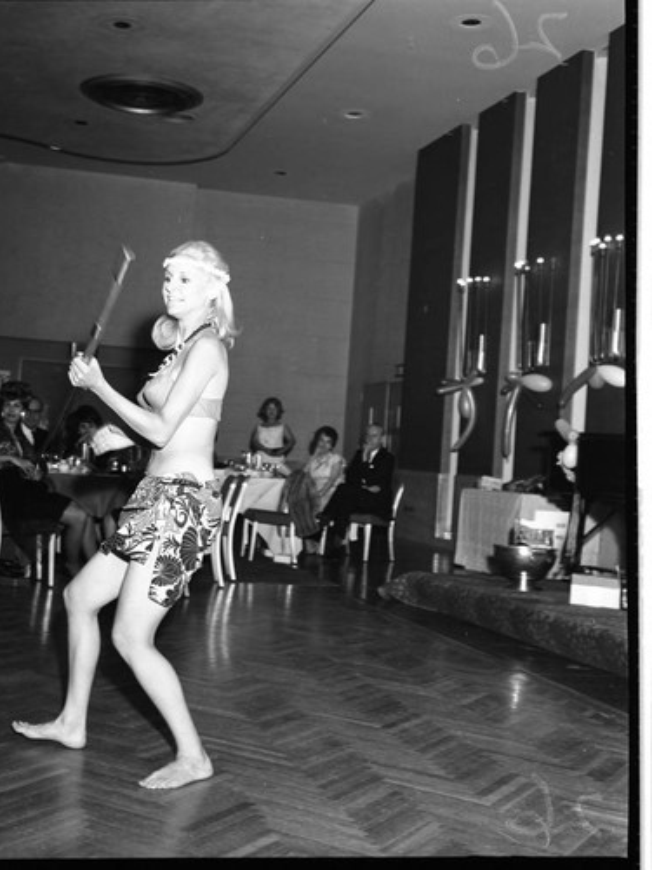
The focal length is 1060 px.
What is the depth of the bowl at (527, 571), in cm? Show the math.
Endpoints: (491, 559), (555, 559)
Actual size ≈ 38.6 cm
Size in the image = 555 - 491 = 64 px
Distance = focal length · actual size / size in the image = 1060 · 38.6 / 64 = 639.3 cm
